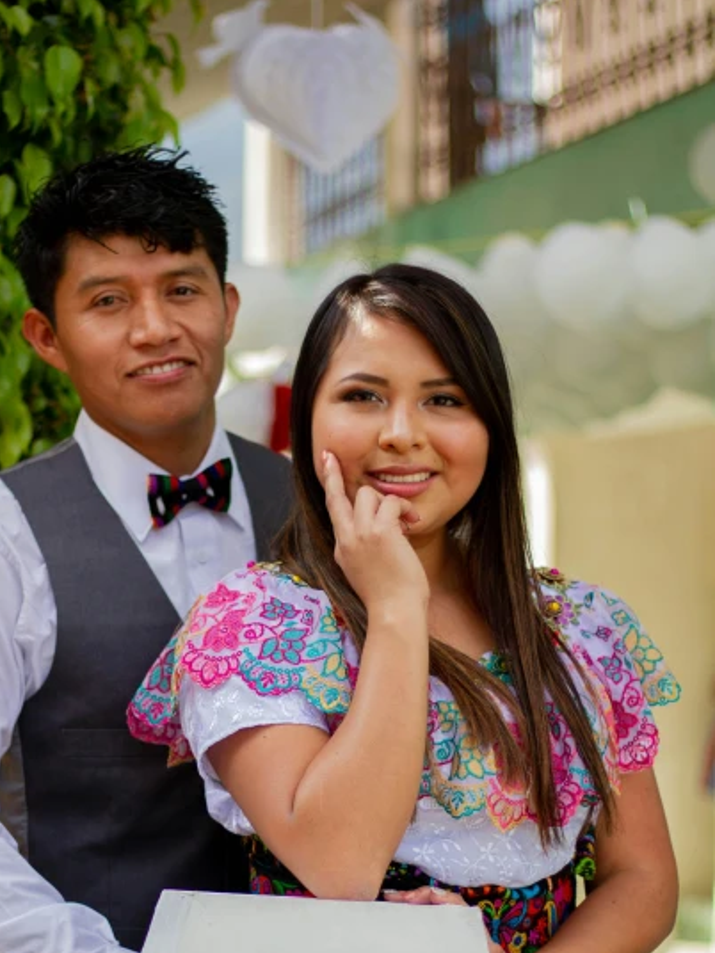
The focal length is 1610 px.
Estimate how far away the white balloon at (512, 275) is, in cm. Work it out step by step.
Edges: (509, 234), (514, 326)
Actual size ~ 23.3 cm
Size in the image = sqrt((514 - 509)**2 + (326 - 234)**2) = 92 px
Depth = focal length * actual size / size in the image = 1610 * 23.3 / 92 = 407.8 cm
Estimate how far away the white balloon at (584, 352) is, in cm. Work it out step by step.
Edges: (547, 351), (621, 351)
Actual size ~ 18.8 cm
Size in the image = 621 - 547 = 74 px
Depth = focal length * actual size / size in the image = 1610 * 18.8 / 74 = 409.0 cm
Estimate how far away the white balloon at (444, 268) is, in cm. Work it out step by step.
Edges: (407, 249), (479, 286)
Actual size ~ 20.7 cm
Size in the image = sqrt((479 - 407)**2 + (286 - 249)**2) = 81 px
Depth = focal length * actual size / size in the image = 1610 * 20.7 / 81 = 411.4 cm
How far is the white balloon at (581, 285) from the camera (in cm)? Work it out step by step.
Edges: (583, 224), (584, 333)
Actual size ~ 26.6 cm
Size in the image = sqrt((584 - 583)**2 + (333 - 224)**2) = 109 px
Depth = focal length * actual size / size in the image = 1610 * 26.6 / 109 = 392.9 cm
